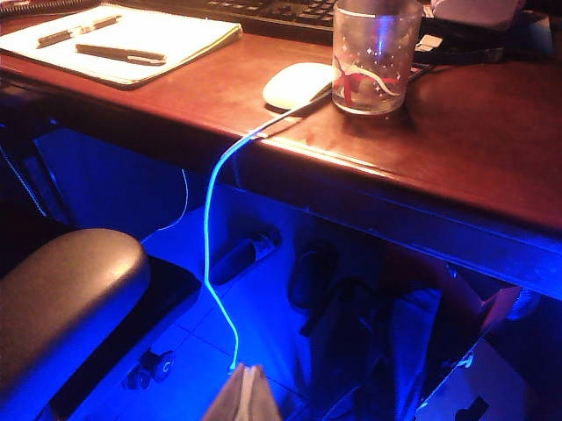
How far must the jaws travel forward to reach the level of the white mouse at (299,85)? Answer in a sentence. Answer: Measured along the approach axis, the fingertips are short of the white mouse at (299,85) by 0.369 metres.
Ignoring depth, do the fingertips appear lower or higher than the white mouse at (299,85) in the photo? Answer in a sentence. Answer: In the photo, the fingertips appear lower than the white mouse at (299,85).
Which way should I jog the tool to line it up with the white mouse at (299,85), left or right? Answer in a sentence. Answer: Compared with the jaws, the white mouse at (299,85) is off to the right.
